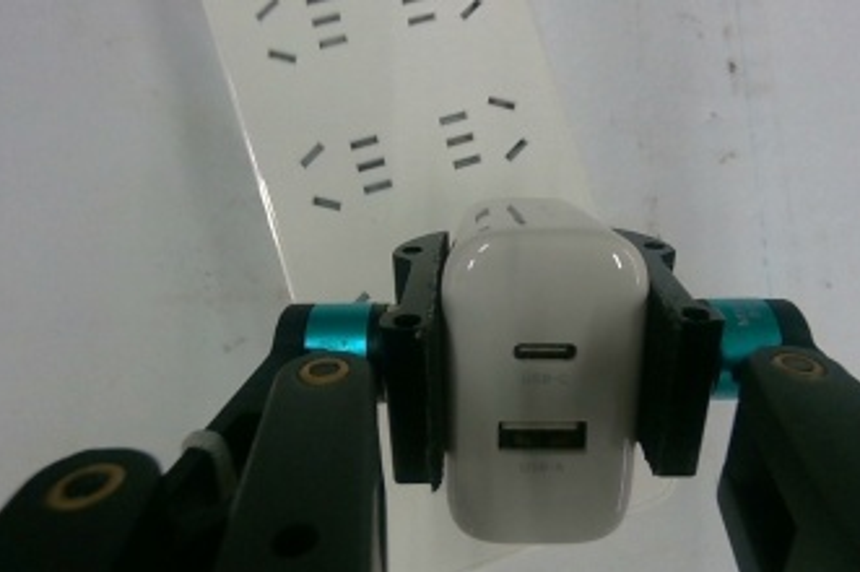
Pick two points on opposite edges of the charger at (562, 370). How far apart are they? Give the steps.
Actual span ~ 3.1 cm
Edge pixels: (450, 370), (640, 370)
Span in the image = 640 - 450 = 190 px
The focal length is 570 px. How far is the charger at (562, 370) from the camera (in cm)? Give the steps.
Depth = focal length * actual span / span in the image = 570 * 3.1 / 190 = 9.3 cm
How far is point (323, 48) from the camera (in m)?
0.153
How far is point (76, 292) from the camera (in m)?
0.171
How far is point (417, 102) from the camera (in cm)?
15.5
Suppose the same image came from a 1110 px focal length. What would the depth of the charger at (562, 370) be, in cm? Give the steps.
Depth = focal length * actual span / span in the image = 1110 * 3.1 / 190 = 18.1 cm
